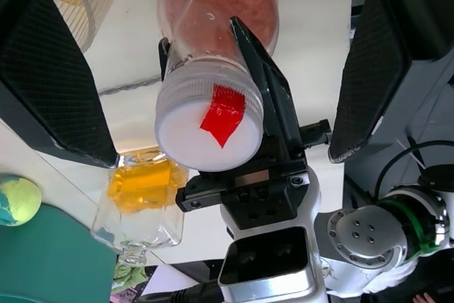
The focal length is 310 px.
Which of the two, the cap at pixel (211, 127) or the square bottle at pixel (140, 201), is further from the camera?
the square bottle
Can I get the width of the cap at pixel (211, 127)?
about 1.4 inches
